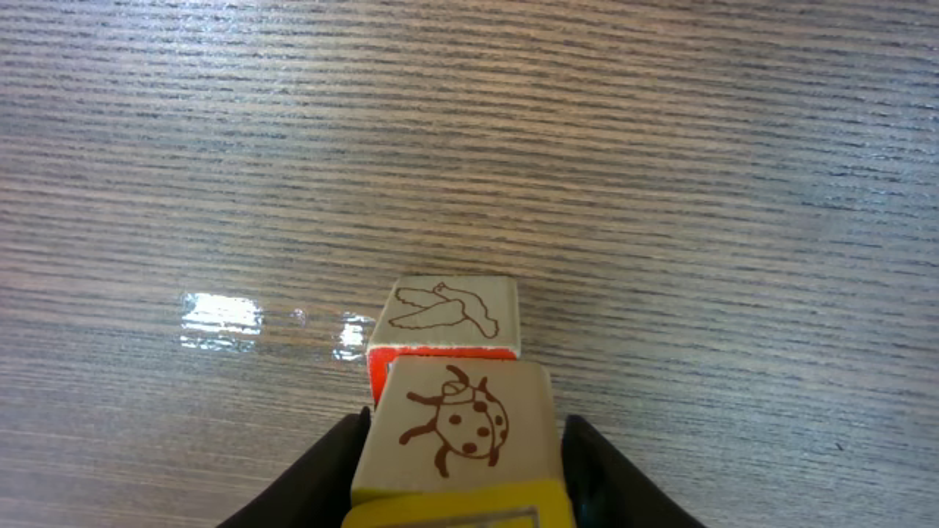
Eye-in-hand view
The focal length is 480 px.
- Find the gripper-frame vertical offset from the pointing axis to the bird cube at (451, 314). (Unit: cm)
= 2 up
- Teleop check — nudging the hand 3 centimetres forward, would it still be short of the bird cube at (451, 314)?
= No
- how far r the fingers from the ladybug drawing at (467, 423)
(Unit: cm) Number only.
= 2
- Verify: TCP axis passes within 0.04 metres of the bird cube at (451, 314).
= Yes
